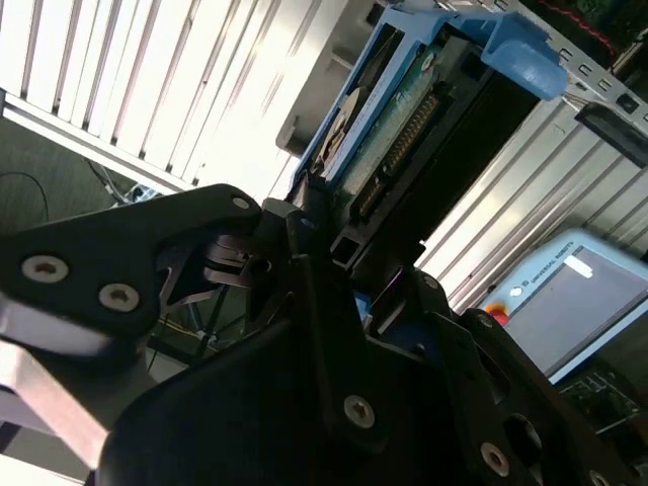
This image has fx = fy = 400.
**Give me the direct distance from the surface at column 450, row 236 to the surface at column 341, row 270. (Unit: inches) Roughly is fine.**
about 21 in

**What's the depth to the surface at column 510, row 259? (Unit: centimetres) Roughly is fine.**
about 62 cm

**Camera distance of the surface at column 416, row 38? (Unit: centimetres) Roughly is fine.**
about 14 cm

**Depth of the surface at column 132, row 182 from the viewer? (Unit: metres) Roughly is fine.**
about 1.49 m

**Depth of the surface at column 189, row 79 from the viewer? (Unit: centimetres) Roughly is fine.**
about 50 cm

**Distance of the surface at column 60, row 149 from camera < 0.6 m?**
nope

